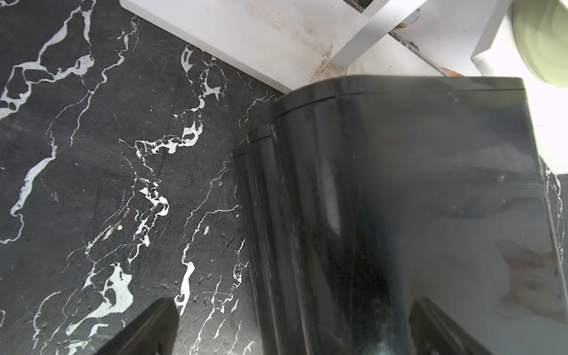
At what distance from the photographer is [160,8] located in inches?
9.63

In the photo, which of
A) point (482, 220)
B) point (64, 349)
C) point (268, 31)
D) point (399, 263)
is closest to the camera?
point (399, 263)

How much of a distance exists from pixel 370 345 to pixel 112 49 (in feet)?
0.987

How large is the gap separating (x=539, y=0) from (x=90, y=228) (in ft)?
1.347

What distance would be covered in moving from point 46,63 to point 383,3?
0.303 metres

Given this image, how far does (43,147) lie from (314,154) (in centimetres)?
23.9

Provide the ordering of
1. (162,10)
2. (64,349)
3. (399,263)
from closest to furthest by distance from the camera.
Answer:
(399,263), (64,349), (162,10)

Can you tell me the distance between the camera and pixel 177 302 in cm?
24.2

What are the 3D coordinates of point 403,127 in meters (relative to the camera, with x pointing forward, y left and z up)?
(0.117, -0.058, 0.023)

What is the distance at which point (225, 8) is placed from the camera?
0.267 m

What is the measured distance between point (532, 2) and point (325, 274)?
265 mm

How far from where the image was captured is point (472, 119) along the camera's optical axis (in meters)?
0.135

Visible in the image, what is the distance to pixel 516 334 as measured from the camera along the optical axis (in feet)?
0.436

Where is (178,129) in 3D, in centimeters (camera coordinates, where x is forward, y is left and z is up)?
(25.5, 10.6, 4.6)

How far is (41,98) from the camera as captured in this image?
218mm

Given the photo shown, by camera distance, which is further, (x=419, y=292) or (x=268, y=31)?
(x=268, y=31)

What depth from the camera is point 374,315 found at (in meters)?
0.107

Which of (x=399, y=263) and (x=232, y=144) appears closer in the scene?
(x=399, y=263)

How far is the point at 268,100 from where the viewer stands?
0.958ft

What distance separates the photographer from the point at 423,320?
88mm

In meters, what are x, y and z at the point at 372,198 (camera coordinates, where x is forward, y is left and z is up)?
(0.109, -0.040, -0.009)

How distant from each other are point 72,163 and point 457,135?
11.50 inches
